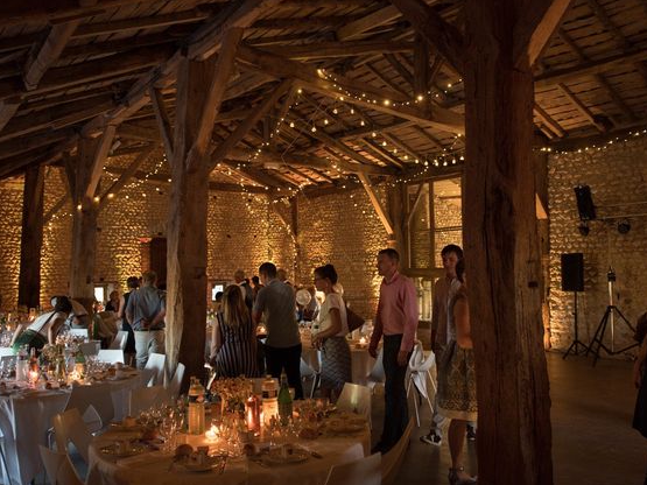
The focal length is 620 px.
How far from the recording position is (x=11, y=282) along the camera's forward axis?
13899 millimetres

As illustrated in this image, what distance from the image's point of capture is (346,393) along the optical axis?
14.4ft

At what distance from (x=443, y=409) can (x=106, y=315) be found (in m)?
8.11

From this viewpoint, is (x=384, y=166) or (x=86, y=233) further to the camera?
(x=384, y=166)

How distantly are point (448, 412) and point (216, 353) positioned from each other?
1.97m

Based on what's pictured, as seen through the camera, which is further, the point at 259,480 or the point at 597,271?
the point at 597,271

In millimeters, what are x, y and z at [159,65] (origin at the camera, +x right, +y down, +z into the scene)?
(-1993, -2141, 7523)

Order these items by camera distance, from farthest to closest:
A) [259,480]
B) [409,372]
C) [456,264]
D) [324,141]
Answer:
1. [324,141]
2. [409,372]
3. [456,264]
4. [259,480]

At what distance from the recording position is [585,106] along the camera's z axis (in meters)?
11.1

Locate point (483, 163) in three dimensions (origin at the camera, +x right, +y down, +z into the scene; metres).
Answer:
(0.81, -0.40, 3.14)

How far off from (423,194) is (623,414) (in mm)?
9003

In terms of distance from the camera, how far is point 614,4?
28.5 feet

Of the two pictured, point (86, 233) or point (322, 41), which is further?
point (86, 233)

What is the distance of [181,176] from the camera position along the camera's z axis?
21.0 ft

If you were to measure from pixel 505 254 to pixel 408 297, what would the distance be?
2.13m

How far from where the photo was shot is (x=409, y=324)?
505 cm

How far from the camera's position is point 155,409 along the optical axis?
3.76 metres

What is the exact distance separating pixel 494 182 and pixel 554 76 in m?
7.96

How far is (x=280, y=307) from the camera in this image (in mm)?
5636

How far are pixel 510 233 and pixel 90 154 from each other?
9233 millimetres

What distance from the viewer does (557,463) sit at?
16.7ft

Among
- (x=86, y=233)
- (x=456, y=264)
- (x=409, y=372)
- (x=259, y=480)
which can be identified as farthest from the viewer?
(x=86, y=233)

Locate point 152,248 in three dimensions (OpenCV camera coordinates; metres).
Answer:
(-4.45, 0.17, 16.07)
